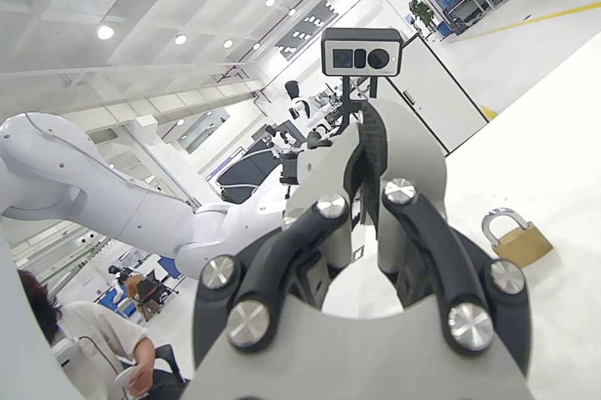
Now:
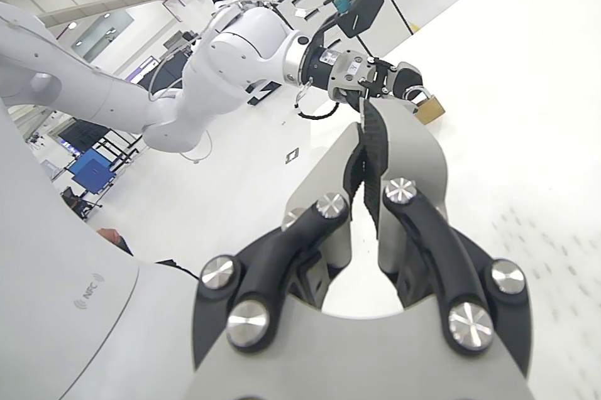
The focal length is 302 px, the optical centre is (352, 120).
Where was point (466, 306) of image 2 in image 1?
on the gripper
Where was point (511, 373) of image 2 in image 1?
on the gripper
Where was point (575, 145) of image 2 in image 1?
out of view
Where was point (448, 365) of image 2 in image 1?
on the gripper
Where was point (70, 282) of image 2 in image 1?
out of view
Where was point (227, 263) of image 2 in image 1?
on the gripper
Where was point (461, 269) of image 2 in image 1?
on the gripper
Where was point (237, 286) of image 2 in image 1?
on the gripper
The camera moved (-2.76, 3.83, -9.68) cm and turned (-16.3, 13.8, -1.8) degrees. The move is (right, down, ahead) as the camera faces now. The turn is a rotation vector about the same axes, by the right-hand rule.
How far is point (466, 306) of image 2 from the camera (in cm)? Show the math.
Match in image 1: it moves with the camera, so can't triangulate
Depth ≈ 5.9 cm
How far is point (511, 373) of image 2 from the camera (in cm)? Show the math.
Match in image 1: it moves with the camera, so can't triangulate
Depth ≈ 5.1 cm
